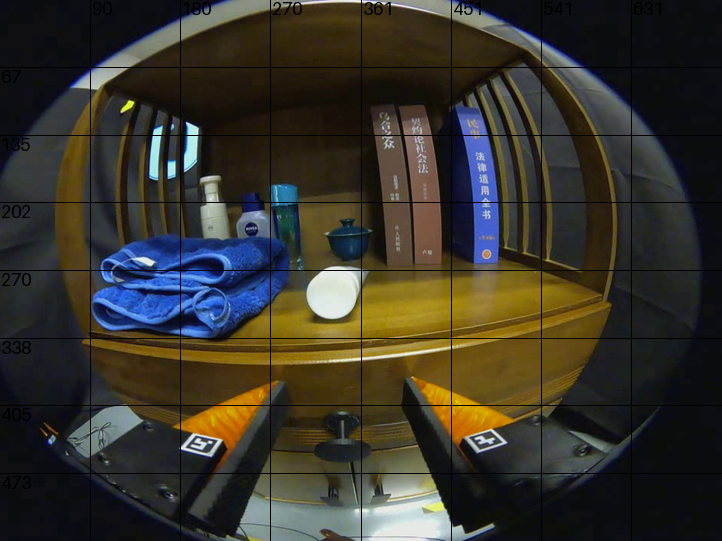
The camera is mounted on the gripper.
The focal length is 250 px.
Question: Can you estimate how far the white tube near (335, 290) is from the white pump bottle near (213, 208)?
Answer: 28.1 cm

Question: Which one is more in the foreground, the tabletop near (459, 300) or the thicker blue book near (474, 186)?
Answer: the tabletop

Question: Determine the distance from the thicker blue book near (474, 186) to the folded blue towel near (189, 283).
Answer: 34.1 cm

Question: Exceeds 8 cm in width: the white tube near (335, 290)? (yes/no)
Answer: no

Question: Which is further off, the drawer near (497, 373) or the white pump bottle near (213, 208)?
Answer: the white pump bottle

